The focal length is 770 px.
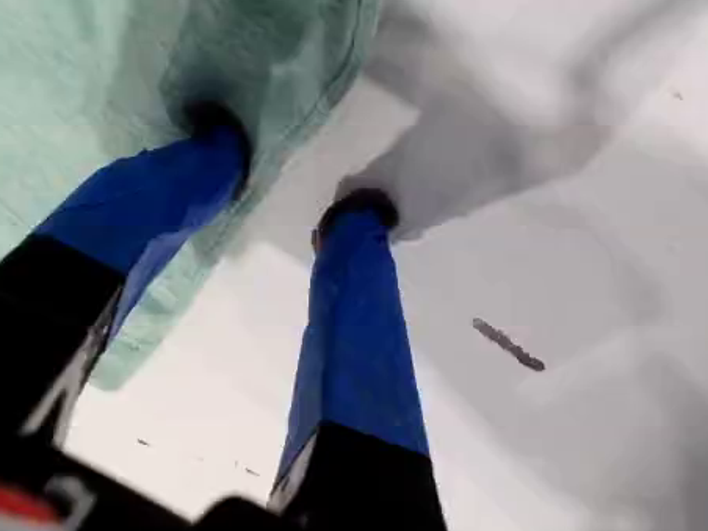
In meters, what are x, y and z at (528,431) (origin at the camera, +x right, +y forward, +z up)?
(0.041, 0.181, -0.039)

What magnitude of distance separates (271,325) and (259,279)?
1.4 cm

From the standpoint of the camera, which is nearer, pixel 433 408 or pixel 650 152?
pixel 650 152

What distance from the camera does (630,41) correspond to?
0.126 metres

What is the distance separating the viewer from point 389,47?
14.1 centimetres

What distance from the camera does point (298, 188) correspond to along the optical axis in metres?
0.166

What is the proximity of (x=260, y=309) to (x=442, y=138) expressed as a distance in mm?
69

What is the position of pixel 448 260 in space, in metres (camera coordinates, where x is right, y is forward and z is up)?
(0.020, 0.162, 0.001)

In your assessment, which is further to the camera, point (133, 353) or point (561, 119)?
point (133, 353)

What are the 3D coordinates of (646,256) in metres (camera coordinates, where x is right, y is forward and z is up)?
(0.054, 0.146, 0.002)

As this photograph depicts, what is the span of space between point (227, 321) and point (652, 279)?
0.103 metres

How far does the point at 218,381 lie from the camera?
0.700ft

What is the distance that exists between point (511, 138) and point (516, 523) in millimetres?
109

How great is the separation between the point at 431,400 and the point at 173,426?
0.294 ft

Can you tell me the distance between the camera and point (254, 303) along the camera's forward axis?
19.1 cm

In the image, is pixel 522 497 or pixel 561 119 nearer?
pixel 561 119

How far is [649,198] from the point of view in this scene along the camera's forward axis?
13.9cm

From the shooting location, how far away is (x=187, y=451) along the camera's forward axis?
239 millimetres

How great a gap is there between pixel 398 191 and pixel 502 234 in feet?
0.073

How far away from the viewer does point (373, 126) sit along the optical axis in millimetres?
151

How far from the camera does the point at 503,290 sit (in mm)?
162
